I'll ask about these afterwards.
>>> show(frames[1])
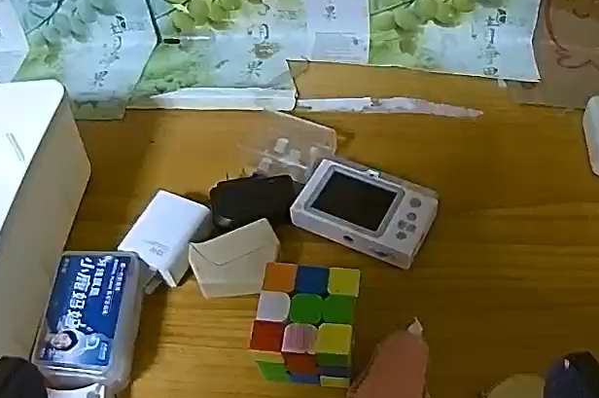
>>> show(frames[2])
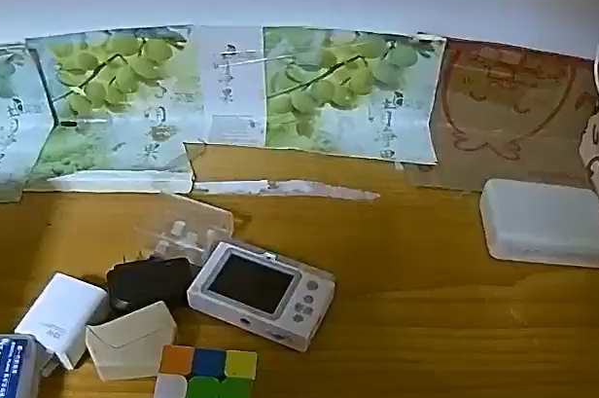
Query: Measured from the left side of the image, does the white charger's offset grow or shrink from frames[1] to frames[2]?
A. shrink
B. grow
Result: A
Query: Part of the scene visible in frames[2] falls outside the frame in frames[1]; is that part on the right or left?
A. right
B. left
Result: A
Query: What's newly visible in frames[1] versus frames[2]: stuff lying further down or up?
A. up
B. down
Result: B
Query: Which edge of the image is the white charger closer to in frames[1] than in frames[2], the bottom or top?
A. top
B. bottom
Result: A
